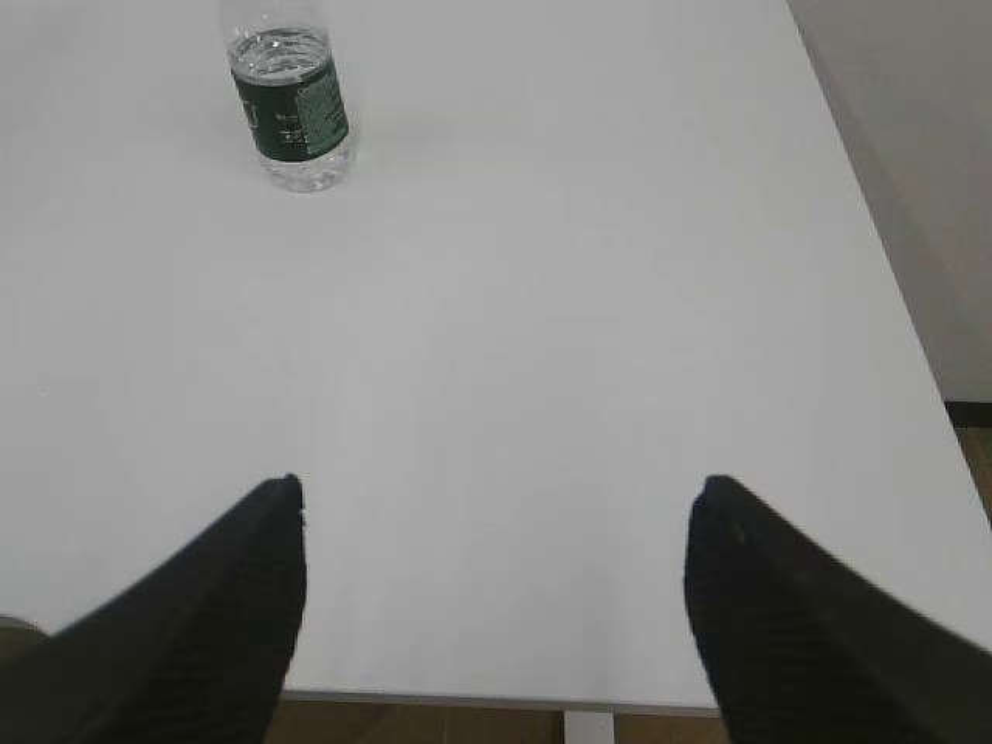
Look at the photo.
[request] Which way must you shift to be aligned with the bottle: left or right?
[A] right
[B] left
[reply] [B]
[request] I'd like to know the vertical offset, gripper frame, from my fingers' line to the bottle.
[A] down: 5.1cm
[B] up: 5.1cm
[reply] [B]
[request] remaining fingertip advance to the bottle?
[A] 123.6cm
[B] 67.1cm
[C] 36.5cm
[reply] [C]
